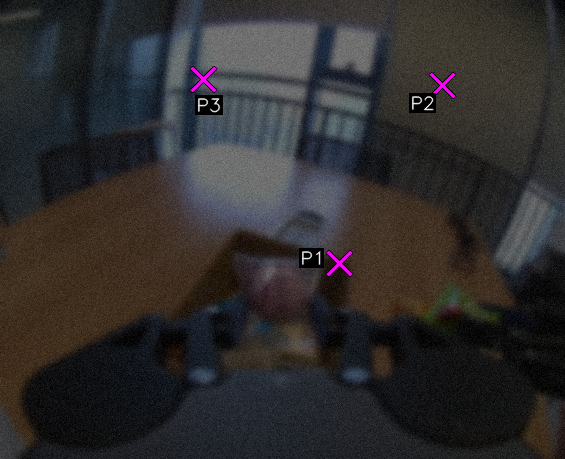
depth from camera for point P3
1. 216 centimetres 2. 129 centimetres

1.

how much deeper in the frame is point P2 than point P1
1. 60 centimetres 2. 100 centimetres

2.

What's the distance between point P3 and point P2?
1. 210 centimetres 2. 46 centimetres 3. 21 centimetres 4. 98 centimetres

1.

